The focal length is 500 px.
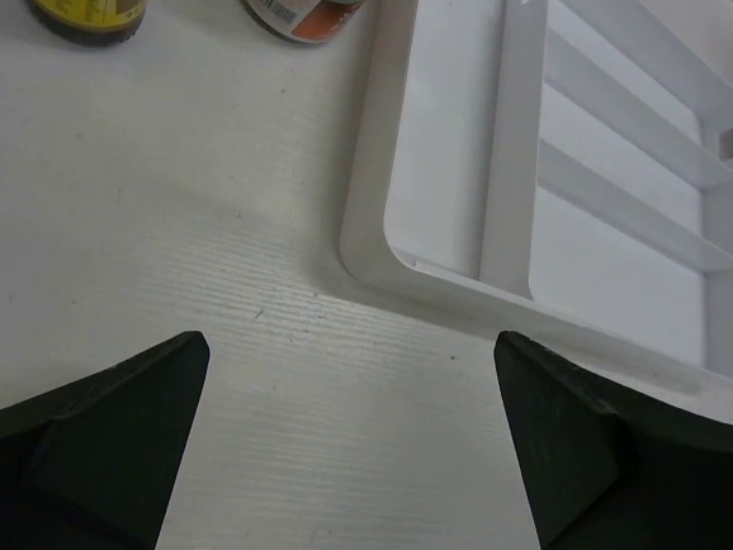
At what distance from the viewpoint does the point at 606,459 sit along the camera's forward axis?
0.08 metres

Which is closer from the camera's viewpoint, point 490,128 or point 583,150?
point 490,128

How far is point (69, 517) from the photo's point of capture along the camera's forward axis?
82 millimetres

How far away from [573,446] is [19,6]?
0.24 metres

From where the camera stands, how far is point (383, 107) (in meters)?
0.24

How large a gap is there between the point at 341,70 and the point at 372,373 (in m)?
0.16

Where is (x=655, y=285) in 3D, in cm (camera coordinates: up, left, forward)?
(-0.9, -22.5, 38.3)

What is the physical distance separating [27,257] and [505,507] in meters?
0.26

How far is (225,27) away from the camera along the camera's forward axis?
233 millimetres

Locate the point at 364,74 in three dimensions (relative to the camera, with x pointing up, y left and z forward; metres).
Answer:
(0.109, 0.001, 0.271)

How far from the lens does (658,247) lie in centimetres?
38.9

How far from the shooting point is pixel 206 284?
0.682 feet

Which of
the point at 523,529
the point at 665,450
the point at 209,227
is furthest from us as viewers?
the point at 523,529

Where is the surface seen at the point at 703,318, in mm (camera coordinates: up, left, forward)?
(-37, -285, 414)

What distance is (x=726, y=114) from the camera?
0.46 metres

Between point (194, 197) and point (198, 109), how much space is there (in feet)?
0.13

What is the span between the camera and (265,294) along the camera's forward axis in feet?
0.72

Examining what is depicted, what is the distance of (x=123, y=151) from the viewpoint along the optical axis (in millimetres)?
200

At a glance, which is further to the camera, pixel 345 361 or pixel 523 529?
pixel 523 529

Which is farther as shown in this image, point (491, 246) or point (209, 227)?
point (491, 246)

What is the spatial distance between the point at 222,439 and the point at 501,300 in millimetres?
142

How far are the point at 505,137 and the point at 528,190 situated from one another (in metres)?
0.05

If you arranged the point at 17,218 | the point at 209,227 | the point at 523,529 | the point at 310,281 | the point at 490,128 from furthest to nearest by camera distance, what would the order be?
the point at 490,128 → the point at 523,529 → the point at 310,281 → the point at 209,227 → the point at 17,218
